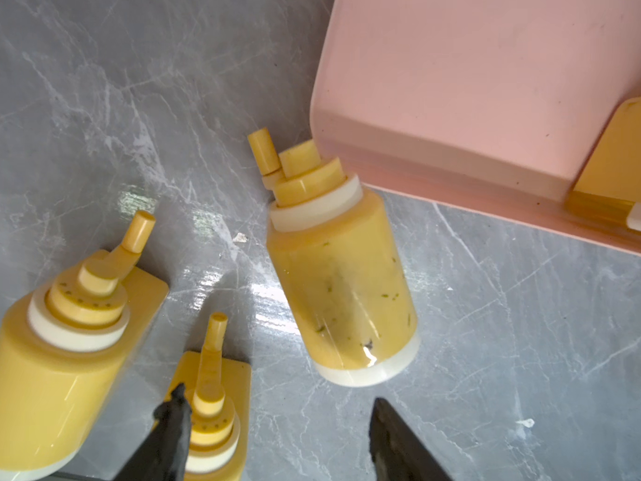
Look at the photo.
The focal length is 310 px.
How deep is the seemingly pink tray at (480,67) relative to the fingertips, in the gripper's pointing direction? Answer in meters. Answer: 0.121 m
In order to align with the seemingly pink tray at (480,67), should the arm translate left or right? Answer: right
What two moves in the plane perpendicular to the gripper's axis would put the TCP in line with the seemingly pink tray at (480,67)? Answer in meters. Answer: 0.103 m right; 0.089 m up
